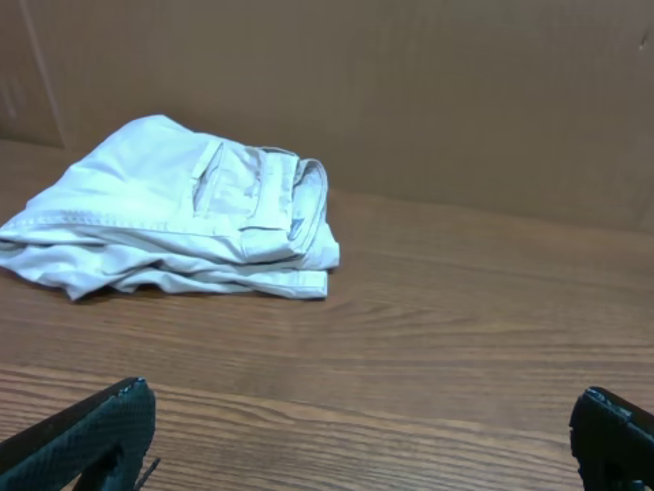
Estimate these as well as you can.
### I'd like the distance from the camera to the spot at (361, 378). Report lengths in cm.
The spot at (361, 378) sits about 32.2 cm away.

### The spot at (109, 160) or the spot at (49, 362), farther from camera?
The spot at (109, 160) is further.

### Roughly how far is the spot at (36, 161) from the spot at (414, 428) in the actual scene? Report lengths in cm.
It comes to 57.5 cm.

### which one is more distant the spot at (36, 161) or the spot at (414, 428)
The spot at (36, 161) is more distant.

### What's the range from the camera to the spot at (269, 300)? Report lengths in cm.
It's 39.1 cm away.

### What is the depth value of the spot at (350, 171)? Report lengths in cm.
59.9 cm.

